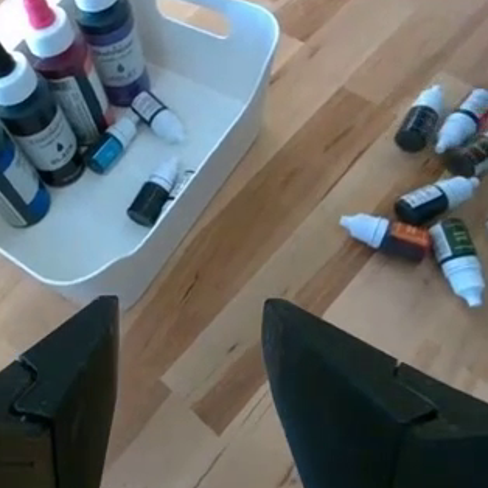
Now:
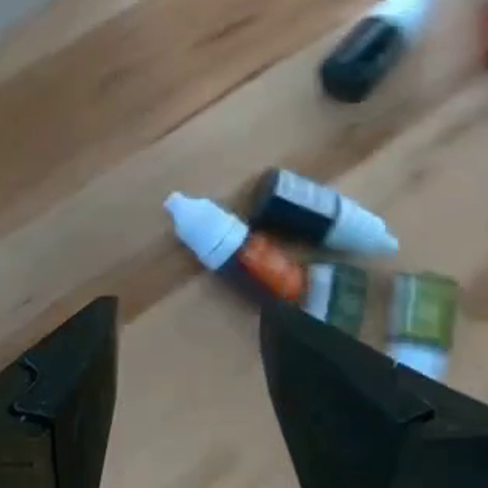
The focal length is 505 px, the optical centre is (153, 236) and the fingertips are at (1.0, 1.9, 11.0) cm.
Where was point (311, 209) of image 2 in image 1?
[429, 199]
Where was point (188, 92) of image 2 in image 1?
[330, 171]
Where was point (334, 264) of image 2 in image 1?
[441, 221]
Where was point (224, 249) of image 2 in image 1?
[379, 234]
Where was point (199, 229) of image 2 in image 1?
[362, 229]
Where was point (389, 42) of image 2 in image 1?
[427, 113]
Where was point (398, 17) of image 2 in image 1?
[428, 103]
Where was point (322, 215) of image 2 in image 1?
[437, 197]
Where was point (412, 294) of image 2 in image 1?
out of view
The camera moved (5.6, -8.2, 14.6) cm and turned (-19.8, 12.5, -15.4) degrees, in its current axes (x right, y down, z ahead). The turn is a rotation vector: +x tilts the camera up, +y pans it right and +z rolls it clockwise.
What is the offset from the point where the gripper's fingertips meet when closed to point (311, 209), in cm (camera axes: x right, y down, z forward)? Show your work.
Match in image 1: (429, 199)
Lens distortion: small
Without the rotation = (429, 199) rotated by (19.8, -12.5, 15.4) degrees = (334, 87)
Parallax in y = 87 - 209 = -122 px
Pixels from centre = 87 - 236 = -149 px
Depth = (focal length * move down - pixels from centre * move ahead) / parallax = (505 * (-8.2) - (-149) * 14.6) / (-122) = (-4141 - (-2175.4)) / (-122) = -1965.6 / (-122) = 16.1 cm
Right of the camera = (x - centre x) * depth / focal length = (311 - 153) * 16.1 / 505 = 5.0 cm
Down from the camera = (y - centre y) * depth / focal length = (209 - 236) * 16.1 / 505 = -0.9 cm
Offset = (right, down, depth) - fingertips = (5.0, -0.9, 16.1) - (1.0, 1.9, 11.0) = (4.0, -2.8, 5.1) cm
Between the fingers? no
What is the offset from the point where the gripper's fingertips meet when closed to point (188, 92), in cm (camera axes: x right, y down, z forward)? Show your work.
Match in image 1: (330, 171)
Lens distortion: small
Without the rotation = (330, 171) rotated by (19.8, -12.5, 15.4) degrees = (259, 28)
Parallax in x = 259 - 188 = 71 px
Pixels from centre = 259 - 153 = 106 px
Depth = (focal length * move right - pixels from centre * move ahead) / parallax = (505 * 5.6 - 106 * 14.6) / 71 = (2828 - 1547.6) / 71 = 1280.4 / 71 = 18.0 cm
Right of the camera = (x - centre x) * depth / focal length = (188 - 153) * 18.0 / 505 = 1.2 cm
Down from the camera = (y - centre y) * depth / focal length = (92 - 236) * 18.0 / 505 = -5.1 cm
Offset = (right, down, depth) - fingertips = (1.2, -5.1, 18.0) - (1.0, 1.9, 11.0) = (0.2, -7.0, 7.0) cm
Between the fingers? no
